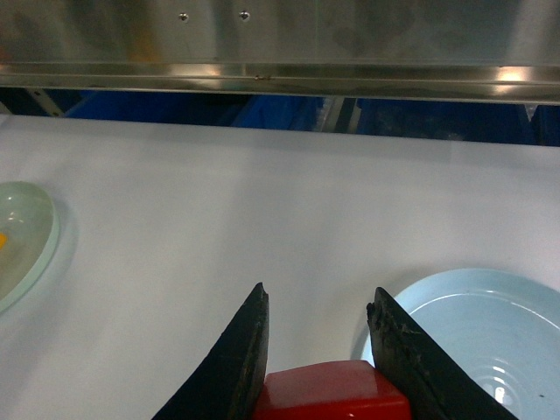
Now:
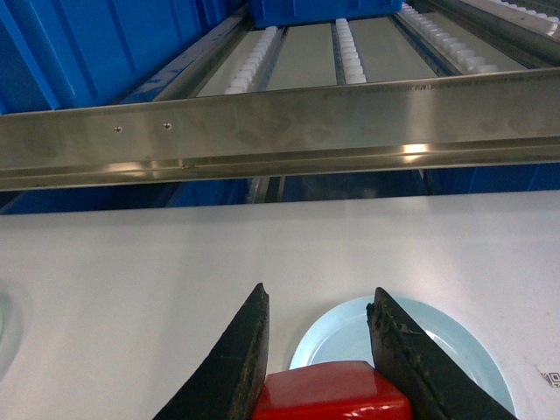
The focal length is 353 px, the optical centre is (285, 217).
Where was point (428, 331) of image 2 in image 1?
[554, 328]
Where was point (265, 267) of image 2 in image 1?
[339, 215]
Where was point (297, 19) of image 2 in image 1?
out of view
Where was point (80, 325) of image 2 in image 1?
[130, 247]
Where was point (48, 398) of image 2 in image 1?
[94, 318]
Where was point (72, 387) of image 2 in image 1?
[117, 311]
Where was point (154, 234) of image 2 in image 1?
[215, 157]
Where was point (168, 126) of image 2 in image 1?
[245, 16]
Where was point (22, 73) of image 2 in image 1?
out of view
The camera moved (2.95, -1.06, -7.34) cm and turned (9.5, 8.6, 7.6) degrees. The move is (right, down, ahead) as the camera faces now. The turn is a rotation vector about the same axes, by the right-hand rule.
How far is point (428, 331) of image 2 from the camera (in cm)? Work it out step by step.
In image 1: (554, 328)
Lens distortion: small
With the camera's turn undone = (554, 328) rotated by (-9.5, -8.6, -7.6) degrees = (505, 349)
Parallax in x = 505 - 428 = 77 px
Pixels from centre = 505 - 285 = 220 px
Depth = (focal length · move right - pixels from centre · move ahead) / parallax = (353 · 2.95 - 220 · (-7.34)) / 77 = (1041.35 - (-1614.8)) / 77 = 2656.15 / 77 = 34.5 cm
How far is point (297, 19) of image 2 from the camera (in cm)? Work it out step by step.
In image 1: out of view, so can't triangulate
Depth by eye ≈ 77.4 cm
